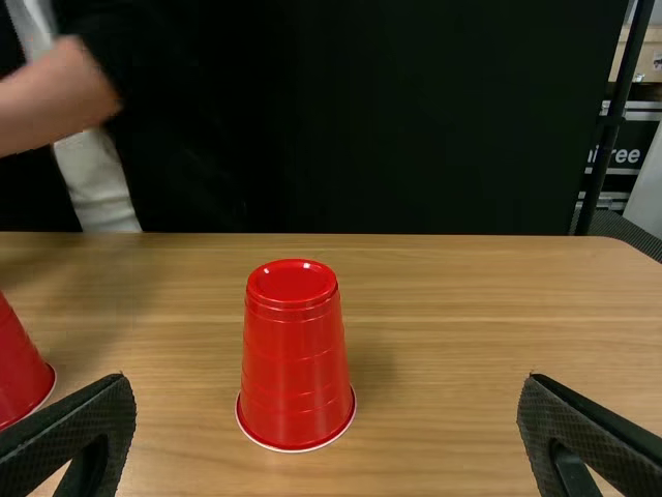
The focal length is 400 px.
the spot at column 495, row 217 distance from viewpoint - 958 millimetres
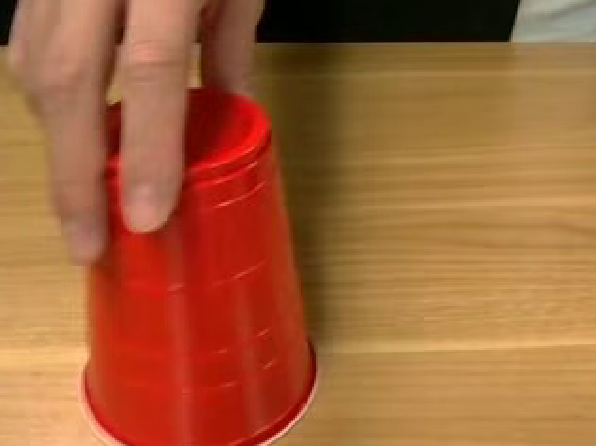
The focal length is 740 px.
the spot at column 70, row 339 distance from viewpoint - 326 millimetres
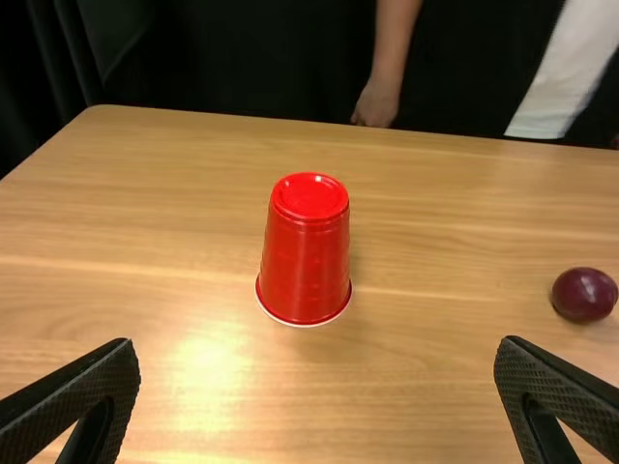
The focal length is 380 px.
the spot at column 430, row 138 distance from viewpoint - 624 millimetres
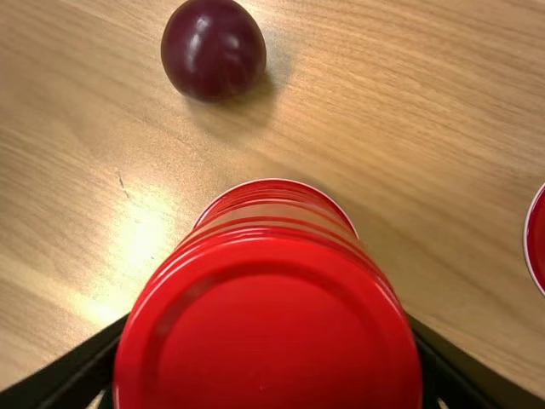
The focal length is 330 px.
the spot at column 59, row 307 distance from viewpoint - 193 millimetres
